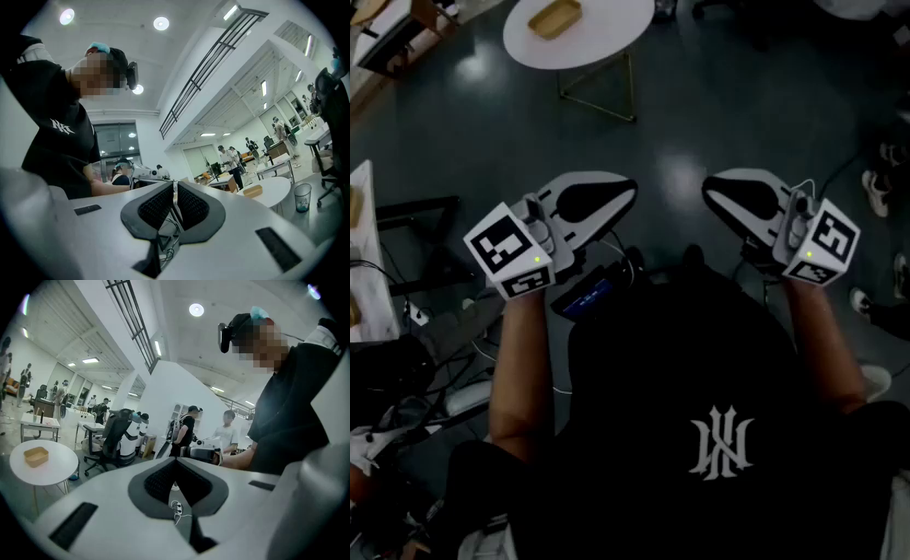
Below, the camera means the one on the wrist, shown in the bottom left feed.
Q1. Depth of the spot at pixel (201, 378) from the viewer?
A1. 6.28 m.

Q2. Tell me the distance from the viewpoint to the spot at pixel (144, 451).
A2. 2.09 m.

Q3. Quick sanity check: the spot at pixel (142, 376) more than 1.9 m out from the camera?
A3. Yes.

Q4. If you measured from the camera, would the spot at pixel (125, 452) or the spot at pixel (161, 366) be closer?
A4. The spot at pixel (125, 452).

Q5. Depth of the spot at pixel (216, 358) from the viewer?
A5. 3.95 m.

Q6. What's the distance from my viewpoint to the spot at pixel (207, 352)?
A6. 3.74 m.

